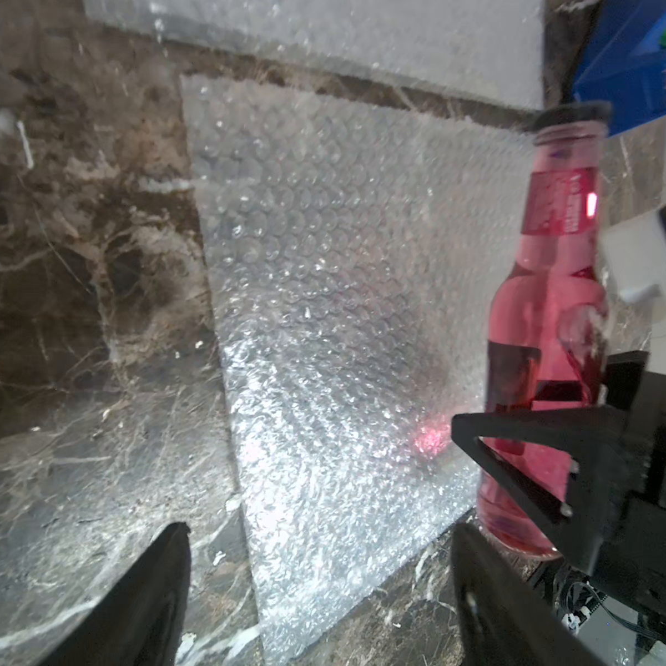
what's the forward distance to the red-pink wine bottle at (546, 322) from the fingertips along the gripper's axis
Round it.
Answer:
Still 10 cm.
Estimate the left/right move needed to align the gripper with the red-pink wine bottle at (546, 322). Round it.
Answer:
Around 11 cm right.
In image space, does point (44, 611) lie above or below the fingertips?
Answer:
In the image, point (44, 611) is below the fingertips.
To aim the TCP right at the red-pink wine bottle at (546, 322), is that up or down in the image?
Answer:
The answer is up.
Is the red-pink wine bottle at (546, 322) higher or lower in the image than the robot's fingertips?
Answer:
In the image, the red-pink wine bottle at (546, 322) appears higher than the robot's fingertips.
